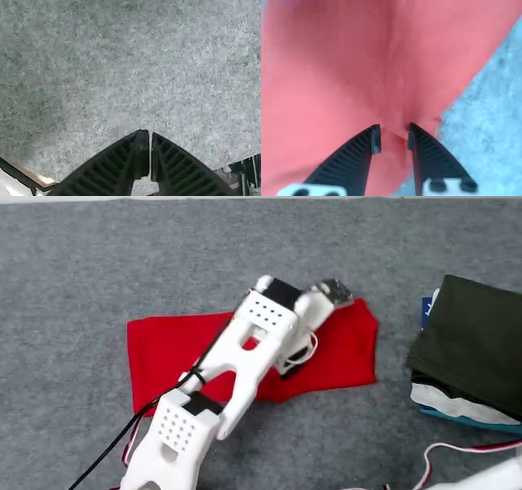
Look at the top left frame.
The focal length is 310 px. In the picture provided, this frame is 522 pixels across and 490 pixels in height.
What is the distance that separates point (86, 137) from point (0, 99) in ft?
0.24

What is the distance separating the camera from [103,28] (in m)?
0.25

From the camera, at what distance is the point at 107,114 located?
0.27 m

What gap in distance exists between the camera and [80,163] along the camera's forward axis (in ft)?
0.92

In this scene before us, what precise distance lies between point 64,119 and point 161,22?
0.12 metres

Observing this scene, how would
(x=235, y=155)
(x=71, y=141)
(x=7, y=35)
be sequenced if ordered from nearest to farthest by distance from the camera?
(x=7, y=35)
(x=71, y=141)
(x=235, y=155)

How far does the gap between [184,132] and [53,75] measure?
129 mm

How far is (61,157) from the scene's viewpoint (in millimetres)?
275

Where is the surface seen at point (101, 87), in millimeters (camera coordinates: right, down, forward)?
(-25, -9, 266)

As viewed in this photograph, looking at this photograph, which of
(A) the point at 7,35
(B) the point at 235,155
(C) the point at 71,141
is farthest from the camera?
(B) the point at 235,155

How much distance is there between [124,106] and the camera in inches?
10.80

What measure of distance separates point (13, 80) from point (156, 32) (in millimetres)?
120

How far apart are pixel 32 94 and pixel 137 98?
8.5 centimetres

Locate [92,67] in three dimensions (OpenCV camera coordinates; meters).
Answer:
(-0.031, -0.025, 0.261)

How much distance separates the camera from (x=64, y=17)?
24.7cm

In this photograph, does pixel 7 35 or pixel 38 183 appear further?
pixel 38 183

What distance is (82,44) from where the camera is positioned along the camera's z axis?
25.5 centimetres

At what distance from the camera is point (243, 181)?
116.8cm

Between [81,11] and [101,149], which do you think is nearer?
[81,11]

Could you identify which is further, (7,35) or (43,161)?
(43,161)

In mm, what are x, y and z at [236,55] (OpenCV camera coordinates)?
(100, -40, 281)

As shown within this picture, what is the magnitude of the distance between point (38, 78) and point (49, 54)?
0.02 meters

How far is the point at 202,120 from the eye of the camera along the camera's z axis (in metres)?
0.29
